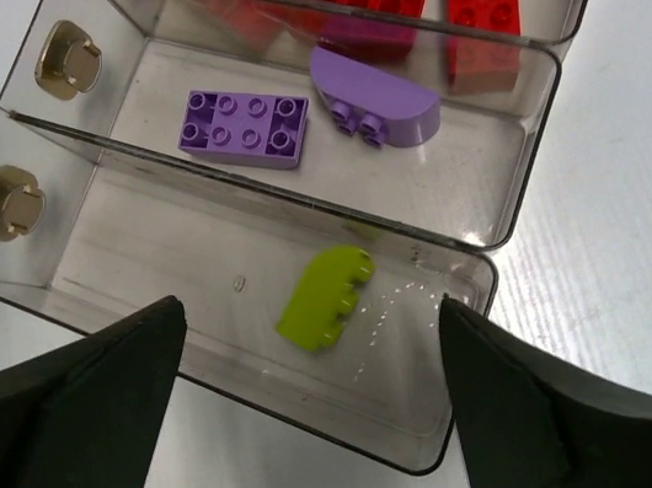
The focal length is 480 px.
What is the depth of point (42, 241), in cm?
25.8
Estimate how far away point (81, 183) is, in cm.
26.9
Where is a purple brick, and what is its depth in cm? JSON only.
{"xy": [230, 128], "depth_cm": 23.8}
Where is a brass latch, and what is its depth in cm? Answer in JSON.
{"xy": [9, 208], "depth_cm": 23.5}
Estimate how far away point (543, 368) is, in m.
0.091
